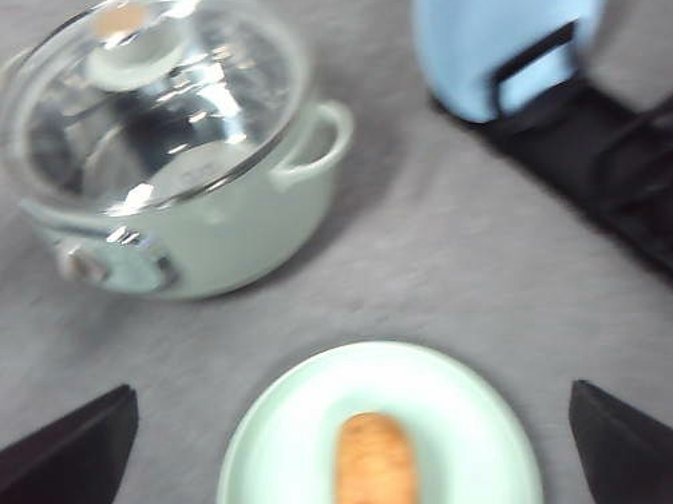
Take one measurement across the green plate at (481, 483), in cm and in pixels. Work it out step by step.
Real size ≈ 20.3 cm
Edges: (224, 461), (534, 461)
Apparent size = 534 - 224 = 310 px
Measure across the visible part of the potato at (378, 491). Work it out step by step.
Real size ≈ 4.8 cm
Edges: (336, 491), (416, 491)
Apparent size = 416 - 336 = 80 px
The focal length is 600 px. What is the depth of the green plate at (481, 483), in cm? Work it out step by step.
Distance = focal length * real size / apparent size = 600 * 20.3 / 310 = 39.3 cm
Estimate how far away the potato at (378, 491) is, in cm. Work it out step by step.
Distance = focal length * real size / apparent size = 600 * 4.8 / 80 = 36.0 cm
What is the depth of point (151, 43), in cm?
41.0
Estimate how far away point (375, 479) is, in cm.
35.9
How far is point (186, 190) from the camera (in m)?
0.393
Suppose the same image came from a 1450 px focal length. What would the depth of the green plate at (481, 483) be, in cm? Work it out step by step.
Distance = focal length * real size / apparent size = 1450 * 20.3 / 310 = 95.0 cm
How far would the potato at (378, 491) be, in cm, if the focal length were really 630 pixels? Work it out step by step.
Distance = focal length * real size / apparent size = 630 * 4.8 / 80 = 37.8 cm
